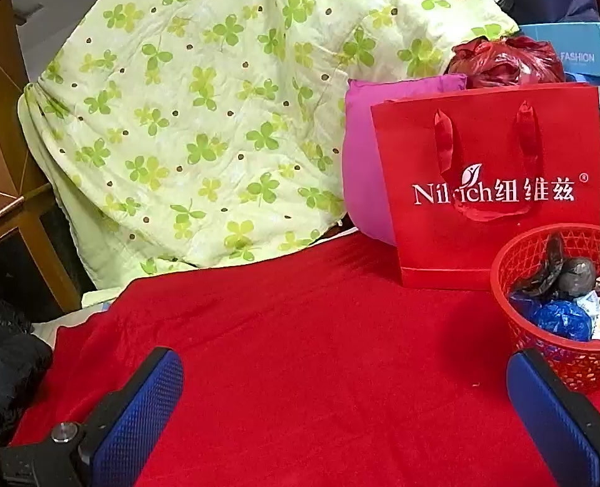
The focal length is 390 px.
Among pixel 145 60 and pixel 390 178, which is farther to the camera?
pixel 145 60

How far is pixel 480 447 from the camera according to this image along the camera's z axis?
1.180 feet

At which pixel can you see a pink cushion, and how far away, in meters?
(362, 168), 0.824 meters

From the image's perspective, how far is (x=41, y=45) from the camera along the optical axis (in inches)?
119.19

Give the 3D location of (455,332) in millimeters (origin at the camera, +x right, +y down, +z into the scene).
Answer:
(237, 138, 544)

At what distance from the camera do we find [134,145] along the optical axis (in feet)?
3.63

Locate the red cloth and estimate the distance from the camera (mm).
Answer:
(312, 406), 517 mm

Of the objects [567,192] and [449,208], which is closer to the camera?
[567,192]

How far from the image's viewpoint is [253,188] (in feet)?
3.82

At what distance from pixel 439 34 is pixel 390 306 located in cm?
56.8

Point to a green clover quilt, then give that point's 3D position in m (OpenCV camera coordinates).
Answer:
[231, 75], at (-0.226, -0.528, 1.118)

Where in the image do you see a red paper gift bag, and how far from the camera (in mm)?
(494, 187), 518 mm

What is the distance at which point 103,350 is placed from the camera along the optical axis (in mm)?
763

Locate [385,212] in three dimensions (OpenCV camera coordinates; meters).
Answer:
(0.179, -0.065, 0.791)

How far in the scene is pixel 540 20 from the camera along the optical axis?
23.93 inches

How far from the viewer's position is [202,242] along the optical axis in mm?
1080

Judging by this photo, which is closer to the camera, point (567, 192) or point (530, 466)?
point (530, 466)

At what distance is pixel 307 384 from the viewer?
559 mm

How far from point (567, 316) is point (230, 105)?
108.8 cm

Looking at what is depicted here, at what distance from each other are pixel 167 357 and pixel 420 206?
0.55 meters

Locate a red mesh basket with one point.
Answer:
(581, 349)

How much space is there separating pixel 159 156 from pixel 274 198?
393 mm
